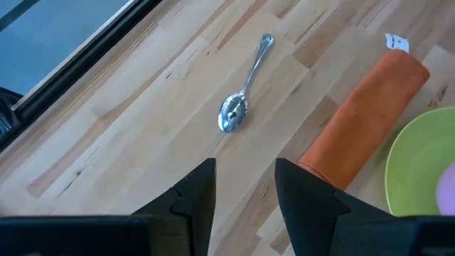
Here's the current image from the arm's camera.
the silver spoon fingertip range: 26.7 cm.
